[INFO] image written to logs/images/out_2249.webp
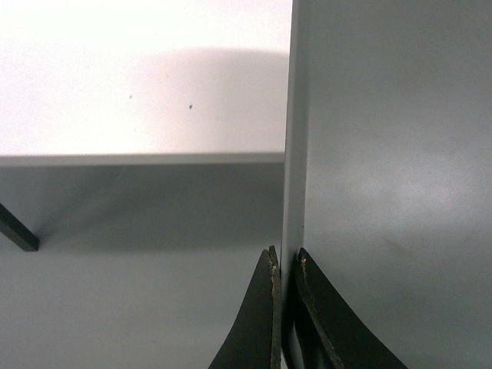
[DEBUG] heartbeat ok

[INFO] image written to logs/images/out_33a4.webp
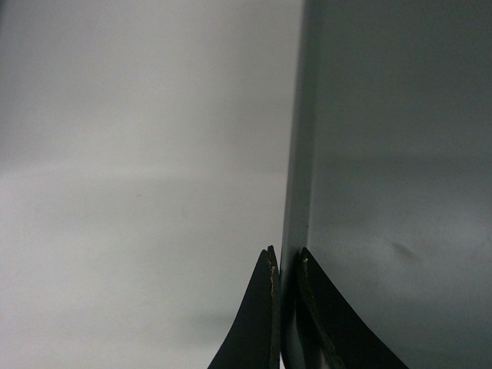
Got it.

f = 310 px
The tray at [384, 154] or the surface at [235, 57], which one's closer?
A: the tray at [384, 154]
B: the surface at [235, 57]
A
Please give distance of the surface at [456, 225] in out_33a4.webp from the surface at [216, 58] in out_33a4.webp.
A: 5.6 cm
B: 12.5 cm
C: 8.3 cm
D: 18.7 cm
D
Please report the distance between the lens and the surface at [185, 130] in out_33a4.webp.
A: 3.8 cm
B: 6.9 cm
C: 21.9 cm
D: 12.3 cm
C
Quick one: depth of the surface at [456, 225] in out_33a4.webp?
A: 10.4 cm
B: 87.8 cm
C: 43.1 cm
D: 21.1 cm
A
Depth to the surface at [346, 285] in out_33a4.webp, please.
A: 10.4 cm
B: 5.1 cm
A
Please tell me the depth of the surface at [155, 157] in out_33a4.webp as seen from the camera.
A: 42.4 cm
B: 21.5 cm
B
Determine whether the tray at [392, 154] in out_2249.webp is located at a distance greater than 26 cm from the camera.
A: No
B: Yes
A
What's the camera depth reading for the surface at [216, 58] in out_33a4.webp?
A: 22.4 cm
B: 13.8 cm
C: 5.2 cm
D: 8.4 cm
A
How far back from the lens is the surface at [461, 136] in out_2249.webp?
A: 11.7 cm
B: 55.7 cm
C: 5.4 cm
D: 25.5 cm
A
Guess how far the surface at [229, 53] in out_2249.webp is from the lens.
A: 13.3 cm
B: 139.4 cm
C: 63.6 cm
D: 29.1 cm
D
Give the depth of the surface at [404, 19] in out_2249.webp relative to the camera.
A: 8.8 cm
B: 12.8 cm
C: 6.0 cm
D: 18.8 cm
B
